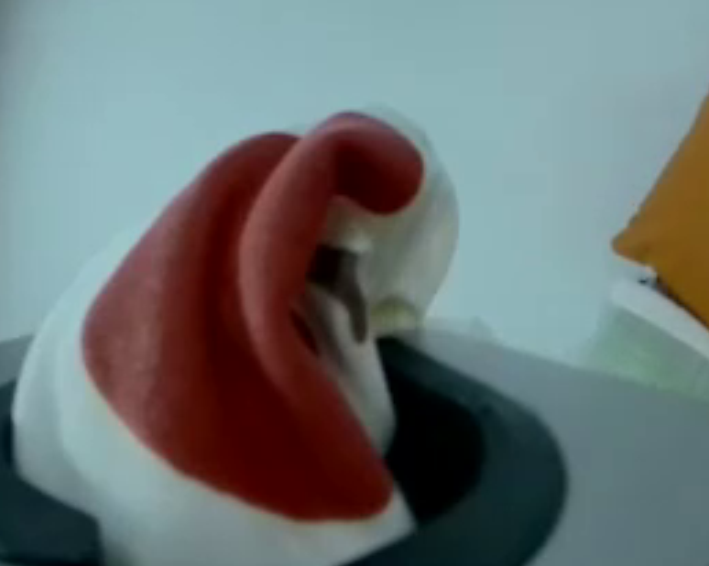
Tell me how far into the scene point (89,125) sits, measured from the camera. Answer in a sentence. It's 34.5 inches away.
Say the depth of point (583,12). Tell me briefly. 19.5 inches or so.
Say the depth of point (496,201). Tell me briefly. Roughly 25.7 inches.
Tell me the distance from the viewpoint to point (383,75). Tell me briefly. 24.3 inches.
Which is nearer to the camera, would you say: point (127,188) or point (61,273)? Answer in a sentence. The nearer one is point (127,188).
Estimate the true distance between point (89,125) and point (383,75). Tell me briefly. Estimated: 31.1 inches.
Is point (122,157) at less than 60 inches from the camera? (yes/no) Yes.
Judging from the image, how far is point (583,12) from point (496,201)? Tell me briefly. Around 12.1 inches, point to point.
